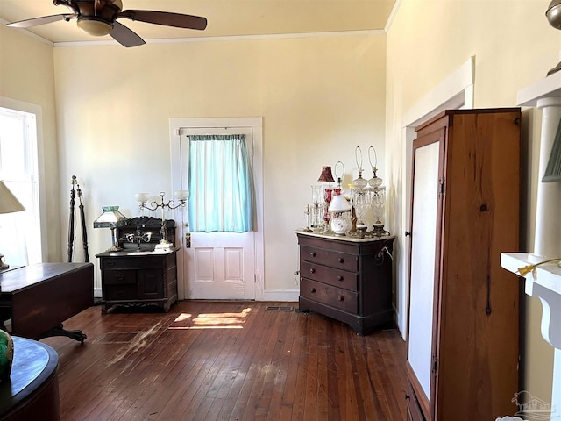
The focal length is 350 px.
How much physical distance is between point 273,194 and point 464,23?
8.97 ft

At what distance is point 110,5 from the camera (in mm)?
2074

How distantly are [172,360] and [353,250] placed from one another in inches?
72.5

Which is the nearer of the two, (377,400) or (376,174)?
(377,400)

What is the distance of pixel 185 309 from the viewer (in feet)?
13.5

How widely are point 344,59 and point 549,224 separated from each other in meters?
3.62

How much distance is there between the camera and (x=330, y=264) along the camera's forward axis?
3510mm

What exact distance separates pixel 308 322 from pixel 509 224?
8.72 ft

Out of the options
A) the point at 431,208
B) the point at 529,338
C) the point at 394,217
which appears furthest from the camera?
the point at 394,217

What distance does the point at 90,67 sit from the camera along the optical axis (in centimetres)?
431

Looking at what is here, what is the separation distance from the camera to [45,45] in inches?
165

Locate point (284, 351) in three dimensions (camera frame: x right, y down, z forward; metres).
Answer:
(0.03, 1.22, 3.03)

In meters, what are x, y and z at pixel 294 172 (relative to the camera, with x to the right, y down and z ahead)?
(0.17, -0.46, 4.22)

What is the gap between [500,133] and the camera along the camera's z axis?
130 cm

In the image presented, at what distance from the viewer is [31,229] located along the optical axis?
13.5ft

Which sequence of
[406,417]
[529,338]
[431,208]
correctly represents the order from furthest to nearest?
[406,417]
[431,208]
[529,338]

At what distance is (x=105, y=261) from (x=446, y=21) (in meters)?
3.89

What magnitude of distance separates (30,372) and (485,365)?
1720 millimetres

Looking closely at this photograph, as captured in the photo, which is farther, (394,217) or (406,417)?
(394,217)

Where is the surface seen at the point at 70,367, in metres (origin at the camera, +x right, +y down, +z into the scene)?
(-1.67, 1.25, 2.79)

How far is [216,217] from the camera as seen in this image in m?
4.23

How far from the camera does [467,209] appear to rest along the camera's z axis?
52.0 inches

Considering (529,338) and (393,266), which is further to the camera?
(393,266)
